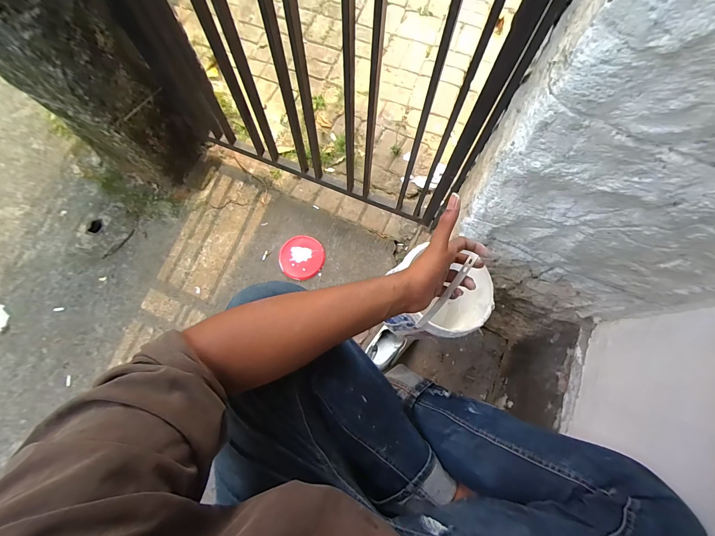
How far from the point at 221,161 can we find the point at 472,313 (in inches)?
49.68

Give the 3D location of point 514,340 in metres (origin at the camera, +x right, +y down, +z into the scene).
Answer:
(0.564, 0.260, 1.095)

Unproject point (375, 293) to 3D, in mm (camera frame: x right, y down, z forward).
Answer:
(22, 32, 374)

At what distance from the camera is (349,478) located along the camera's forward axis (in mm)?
446

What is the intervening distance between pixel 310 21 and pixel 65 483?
6.695 ft

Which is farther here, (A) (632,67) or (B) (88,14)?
(B) (88,14)

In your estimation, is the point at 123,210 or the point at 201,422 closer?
the point at 201,422

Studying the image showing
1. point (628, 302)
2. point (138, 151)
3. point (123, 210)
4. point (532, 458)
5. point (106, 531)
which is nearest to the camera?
point (106, 531)

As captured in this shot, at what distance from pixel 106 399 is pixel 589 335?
3.098 ft

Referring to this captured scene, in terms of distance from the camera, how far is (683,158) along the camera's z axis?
1.112 ft

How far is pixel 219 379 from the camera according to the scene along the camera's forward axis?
1.087 feet

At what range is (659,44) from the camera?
0.867 feet

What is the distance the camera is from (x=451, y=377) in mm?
1118

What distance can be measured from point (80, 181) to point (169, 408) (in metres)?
1.611

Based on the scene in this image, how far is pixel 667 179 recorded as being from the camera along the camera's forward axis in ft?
1.197

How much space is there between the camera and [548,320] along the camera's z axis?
85.3 centimetres

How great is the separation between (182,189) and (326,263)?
0.718m

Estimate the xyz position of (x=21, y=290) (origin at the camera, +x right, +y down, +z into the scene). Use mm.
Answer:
(-1394, 94, 1256)

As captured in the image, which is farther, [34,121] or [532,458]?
[34,121]

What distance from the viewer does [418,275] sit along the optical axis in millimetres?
370

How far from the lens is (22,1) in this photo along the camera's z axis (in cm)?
70.7

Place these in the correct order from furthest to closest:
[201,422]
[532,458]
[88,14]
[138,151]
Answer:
[138,151] → [88,14] → [532,458] → [201,422]

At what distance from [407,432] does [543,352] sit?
613mm
